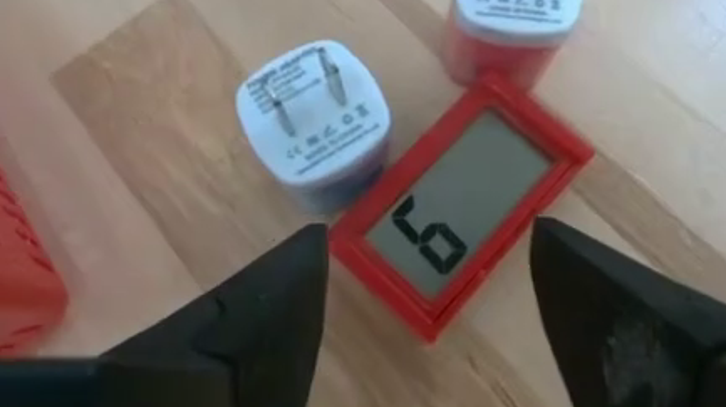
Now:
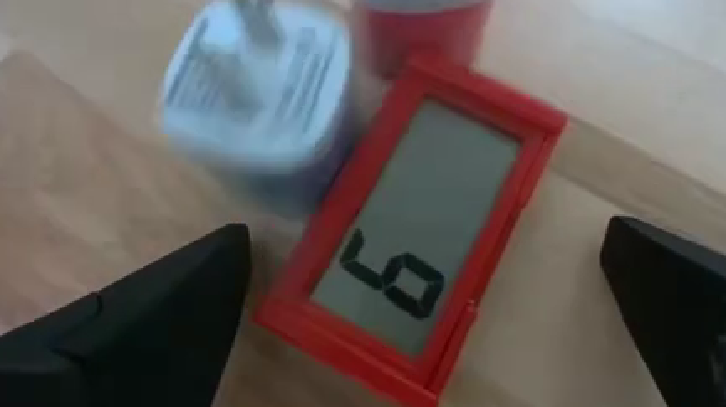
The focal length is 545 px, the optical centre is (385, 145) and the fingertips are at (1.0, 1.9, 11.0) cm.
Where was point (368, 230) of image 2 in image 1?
[418, 198]
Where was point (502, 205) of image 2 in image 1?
[524, 206]
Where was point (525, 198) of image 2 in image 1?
[544, 206]
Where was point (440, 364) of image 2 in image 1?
[446, 309]
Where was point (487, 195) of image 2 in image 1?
[515, 195]
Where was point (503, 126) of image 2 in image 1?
[542, 146]
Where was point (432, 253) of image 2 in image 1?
[462, 228]
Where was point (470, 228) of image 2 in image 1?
[496, 216]
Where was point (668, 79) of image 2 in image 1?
[690, 141]
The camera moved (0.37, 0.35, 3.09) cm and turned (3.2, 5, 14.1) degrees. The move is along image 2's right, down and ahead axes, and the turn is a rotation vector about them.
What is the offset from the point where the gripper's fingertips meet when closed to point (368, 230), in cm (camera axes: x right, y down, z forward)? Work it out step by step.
Same point in image 1: (418, 198)
Lens distortion: small
With the camera's turn undone = (418, 198) rotated by (-3.2, -5, -14.1) degrees = (387, 225)
Shift in x = 387 - 368 = 19 px
Pixels from centre = 387 - 385 = 2 px
Depth = (focal length * move right - pixels from centre * move ahead) / shift = (545 * 0.37 - 2 * 3.09) / 19 = (201.65 - 6.18) / 19 = 195.47 / 19 = 10.3 cm
Right of the camera = (x - centre x) * depth / focal length = (368 - 385) * 10.3 / 545 = -0.3 cm
Down from the camera = (y - centre y) * depth / focal length = (230 - 145) * 10.3 / 545 = 1.6 cm
From the fingertips = (right, down, depth) - fingertips = (-0.3, 1.6, 10.3) - (1.0, 1.9, 11.0) = (-1.3, -0.3, -0.7) cm
Would the fingertips close on that exact spot? yes
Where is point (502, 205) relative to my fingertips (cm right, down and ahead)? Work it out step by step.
Same point in image 1: (524, 206)
Lens distortion: small
With the camera's turn undone = (524, 206) rotated by (-3.2, -5, -14.1) degrees = (490, 206)
Shift in x = 490 - 502 = -12 px
Pixels from centre = 490 - 385 = 105 px
Depth = (focal length * move right - pixels from centre * move ahead) / shift = (545 * 0.37 - 105 * 3.09) / (-12) = (201.65 - 324.45) / (-12) = -122.8 / (-12) = 10.2 cm
Right of the camera = (x - centre x) * depth / focal length = (502 - 385) * 10.2 / 545 = 2.2 cm
Down from the camera = (y - centre y) * depth / focal length = (205 - 145) * 10.2 / 545 = 1.1 cm
From the fingertips = (right, down, depth) - fingertips = (2.2, 1.1, 10.2) - (1.0, 1.9, 11.0) = (1.2, -0.8, -0.8) cm
Would the fingertips close on that exact spot? yes
